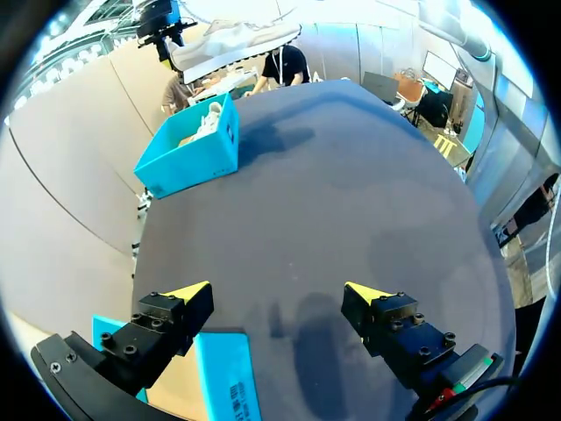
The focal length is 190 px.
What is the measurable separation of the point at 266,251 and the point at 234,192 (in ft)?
0.62

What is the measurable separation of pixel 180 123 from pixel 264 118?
1.233 ft

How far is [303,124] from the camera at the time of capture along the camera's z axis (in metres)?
0.58

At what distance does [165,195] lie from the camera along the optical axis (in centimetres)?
52.1

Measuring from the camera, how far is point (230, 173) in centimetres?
50.7

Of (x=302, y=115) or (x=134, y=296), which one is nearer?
(x=134, y=296)

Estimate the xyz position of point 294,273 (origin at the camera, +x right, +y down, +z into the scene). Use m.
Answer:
(0.029, 0.104, 0.319)

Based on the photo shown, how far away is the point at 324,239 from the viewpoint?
34.4cm

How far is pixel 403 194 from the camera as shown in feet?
1.17

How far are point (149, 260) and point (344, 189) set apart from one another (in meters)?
0.53

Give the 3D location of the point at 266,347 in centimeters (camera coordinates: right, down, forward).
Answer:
(-2.0, 22.2, 25.2)

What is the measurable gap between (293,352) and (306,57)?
2.27 metres

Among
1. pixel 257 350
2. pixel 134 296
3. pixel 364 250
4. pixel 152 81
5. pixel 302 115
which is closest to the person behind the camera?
pixel 257 350

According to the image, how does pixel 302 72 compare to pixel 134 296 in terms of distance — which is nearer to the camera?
pixel 134 296

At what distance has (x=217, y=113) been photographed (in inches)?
21.59

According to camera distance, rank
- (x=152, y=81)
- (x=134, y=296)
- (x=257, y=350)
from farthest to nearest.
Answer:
(x=152, y=81) > (x=134, y=296) > (x=257, y=350)

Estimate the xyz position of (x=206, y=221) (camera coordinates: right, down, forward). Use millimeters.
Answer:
(-176, 16, 429)

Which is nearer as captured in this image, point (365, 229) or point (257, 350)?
point (257, 350)

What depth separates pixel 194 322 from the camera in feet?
0.24

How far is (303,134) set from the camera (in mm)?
546

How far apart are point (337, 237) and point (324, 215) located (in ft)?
0.18

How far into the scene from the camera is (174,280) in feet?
1.17

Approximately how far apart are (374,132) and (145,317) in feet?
2.13
